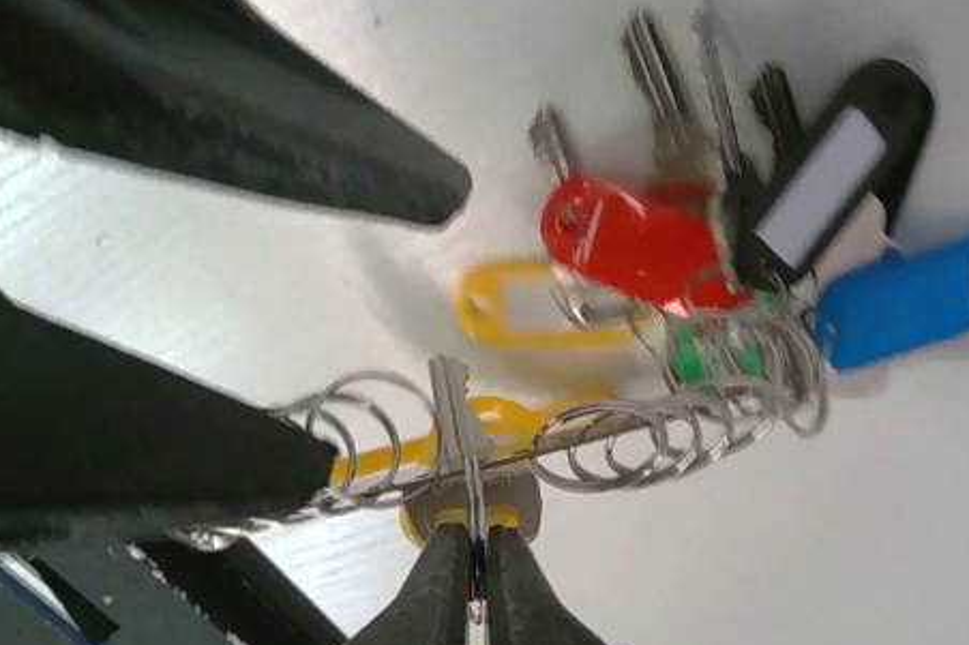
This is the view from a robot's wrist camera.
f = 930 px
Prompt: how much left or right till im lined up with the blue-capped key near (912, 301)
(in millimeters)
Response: 95 millimeters right, approximately.

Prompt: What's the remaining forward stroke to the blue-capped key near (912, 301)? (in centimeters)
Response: About 7 centimeters.

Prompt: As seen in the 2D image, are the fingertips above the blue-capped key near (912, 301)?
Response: No.

